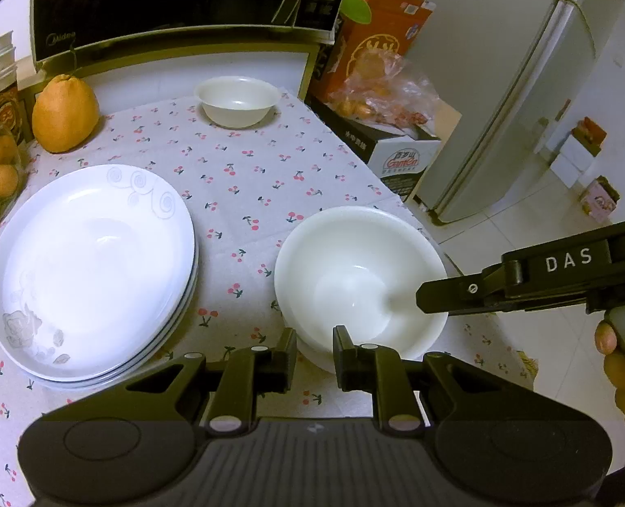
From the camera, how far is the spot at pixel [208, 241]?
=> Roughly 24.5 centimetres from the viewpoint.
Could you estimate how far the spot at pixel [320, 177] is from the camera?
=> 33.4 centimetres.
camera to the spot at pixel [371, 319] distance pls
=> Around 21.3 centimetres.
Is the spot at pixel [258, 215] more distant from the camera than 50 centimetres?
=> no
